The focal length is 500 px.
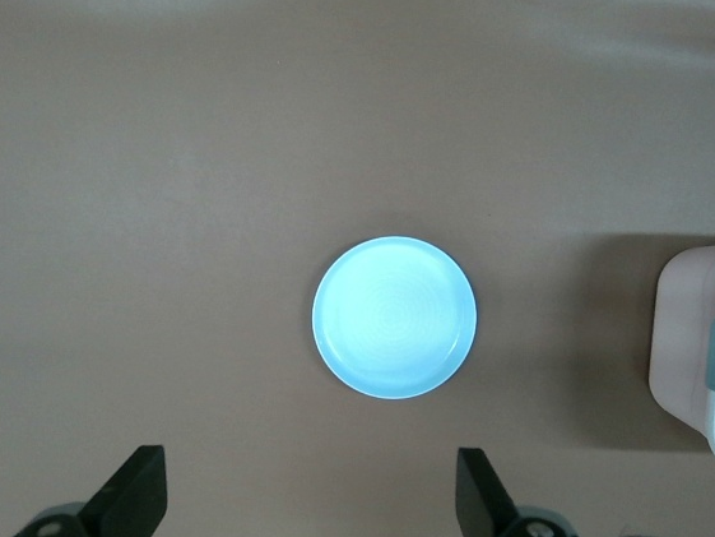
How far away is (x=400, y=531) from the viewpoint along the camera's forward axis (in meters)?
0.592

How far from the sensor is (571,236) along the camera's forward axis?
1.905ft

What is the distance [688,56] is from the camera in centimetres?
57.4

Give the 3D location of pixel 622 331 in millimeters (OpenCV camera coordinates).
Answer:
(313, 74, 588)

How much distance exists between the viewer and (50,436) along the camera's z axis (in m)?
0.574

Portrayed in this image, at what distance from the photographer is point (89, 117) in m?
0.557

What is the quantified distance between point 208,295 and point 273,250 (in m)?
0.093

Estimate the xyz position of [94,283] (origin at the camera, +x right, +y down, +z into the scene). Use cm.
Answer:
(-30.8, 1.8, 56.6)

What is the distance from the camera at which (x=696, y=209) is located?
1.914 feet

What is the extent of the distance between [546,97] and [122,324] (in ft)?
1.819

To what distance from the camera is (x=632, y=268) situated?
1.918ft

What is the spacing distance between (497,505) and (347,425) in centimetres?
48.8

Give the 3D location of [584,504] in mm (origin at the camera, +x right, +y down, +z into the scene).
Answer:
(277, 288, 597)

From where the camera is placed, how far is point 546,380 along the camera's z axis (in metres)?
0.588

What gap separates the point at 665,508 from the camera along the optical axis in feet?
1.970

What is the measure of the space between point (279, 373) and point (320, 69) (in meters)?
0.351

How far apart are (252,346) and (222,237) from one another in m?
0.131

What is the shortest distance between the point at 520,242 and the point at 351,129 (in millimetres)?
235
